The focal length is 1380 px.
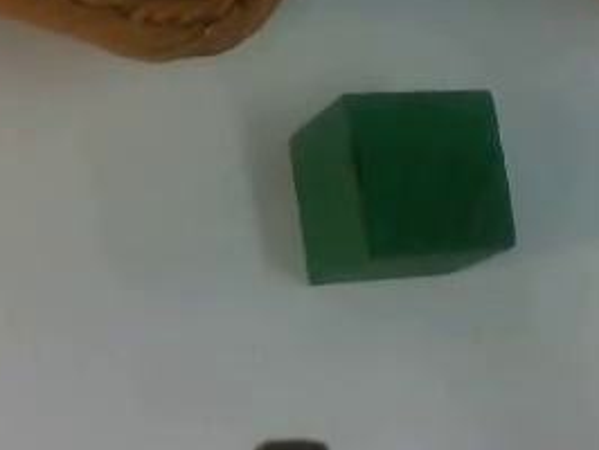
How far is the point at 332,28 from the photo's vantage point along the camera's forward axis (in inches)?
17.57

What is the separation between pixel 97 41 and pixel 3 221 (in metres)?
0.07

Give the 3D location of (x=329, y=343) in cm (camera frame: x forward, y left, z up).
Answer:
(42.3, -0.9, -3.6)

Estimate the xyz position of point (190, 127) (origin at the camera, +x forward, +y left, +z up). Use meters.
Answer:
(0.423, 0.033, 0.030)

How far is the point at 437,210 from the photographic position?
0.39 m

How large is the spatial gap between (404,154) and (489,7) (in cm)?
10.1

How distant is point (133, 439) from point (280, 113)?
11.0 centimetres

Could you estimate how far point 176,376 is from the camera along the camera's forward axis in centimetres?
40.5

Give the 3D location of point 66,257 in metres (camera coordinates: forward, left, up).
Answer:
(0.402, 0.067, -0.009)

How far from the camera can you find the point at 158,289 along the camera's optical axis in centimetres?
40.9

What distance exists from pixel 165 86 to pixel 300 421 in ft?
0.36

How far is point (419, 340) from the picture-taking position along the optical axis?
0.43 meters

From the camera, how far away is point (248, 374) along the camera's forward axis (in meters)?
0.41

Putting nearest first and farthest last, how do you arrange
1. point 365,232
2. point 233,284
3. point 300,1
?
point 365,232, point 233,284, point 300,1

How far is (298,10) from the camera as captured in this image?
1.456ft

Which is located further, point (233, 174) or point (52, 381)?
point (233, 174)

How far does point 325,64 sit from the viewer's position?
0.44 meters

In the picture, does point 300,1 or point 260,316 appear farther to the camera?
point 300,1

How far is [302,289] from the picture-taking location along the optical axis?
0.42m

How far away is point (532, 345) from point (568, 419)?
26 millimetres

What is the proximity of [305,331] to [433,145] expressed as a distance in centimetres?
7.1

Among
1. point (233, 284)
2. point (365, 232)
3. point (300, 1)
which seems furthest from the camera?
point (300, 1)

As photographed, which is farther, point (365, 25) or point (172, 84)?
point (365, 25)
